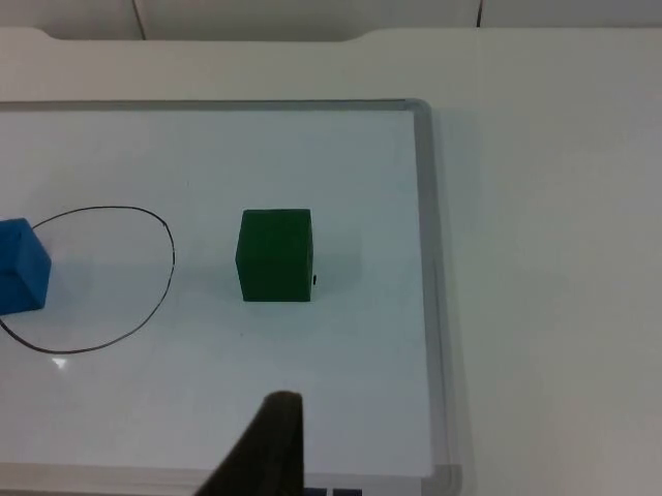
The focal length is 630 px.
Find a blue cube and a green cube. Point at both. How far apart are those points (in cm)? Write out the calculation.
Blue cube: at (21, 280), depth: about 43.3 cm
Green cube: at (276, 255), depth: about 42.1 cm
Offset in the image plane: about 17.5 cm
Depth offset = 43.3 - 42.1 = 1.2 cm
Distance = sqrt(offset in the image plane^2 + depth offset^2) = sqrt(17.5^2 + 1.2^2) = 17.5 cm
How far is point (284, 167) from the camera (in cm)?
55.6
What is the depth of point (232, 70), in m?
0.666
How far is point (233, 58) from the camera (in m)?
0.680
